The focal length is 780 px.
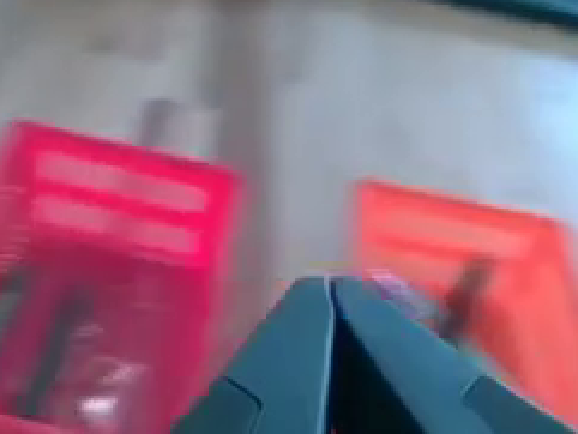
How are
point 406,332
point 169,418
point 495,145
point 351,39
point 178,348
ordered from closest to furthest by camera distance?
point 406,332
point 169,418
point 178,348
point 495,145
point 351,39

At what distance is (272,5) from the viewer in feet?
1.974

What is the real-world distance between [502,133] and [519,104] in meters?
0.045

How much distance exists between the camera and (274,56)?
0.551 meters

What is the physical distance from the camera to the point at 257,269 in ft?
1.321

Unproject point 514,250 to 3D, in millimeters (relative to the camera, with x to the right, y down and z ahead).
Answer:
(115, 17, 404)

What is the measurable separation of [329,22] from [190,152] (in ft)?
0.681

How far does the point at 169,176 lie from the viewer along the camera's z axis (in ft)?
1.192

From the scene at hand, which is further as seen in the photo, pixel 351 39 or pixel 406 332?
pixel 351 39

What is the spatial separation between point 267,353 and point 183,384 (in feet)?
0.889

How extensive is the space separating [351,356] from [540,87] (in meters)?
0.562

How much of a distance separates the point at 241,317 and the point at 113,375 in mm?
70

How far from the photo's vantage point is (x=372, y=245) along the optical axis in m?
0.403

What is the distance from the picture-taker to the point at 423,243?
0.402m

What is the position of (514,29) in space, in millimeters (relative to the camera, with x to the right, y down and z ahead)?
(193, -161, 664)

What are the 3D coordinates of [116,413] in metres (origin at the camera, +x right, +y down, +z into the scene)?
(-0.071, 0.081, 0.322)

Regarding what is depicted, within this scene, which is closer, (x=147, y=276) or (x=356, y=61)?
(x=147, y=276)

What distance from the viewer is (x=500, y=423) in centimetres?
6.7

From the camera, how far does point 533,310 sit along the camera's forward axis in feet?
1.297

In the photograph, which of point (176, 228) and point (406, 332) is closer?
point (406, 332)

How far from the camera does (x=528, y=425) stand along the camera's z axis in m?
0.066

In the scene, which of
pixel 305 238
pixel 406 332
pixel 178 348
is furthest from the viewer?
pixel 305 238

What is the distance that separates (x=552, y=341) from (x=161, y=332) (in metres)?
0.183
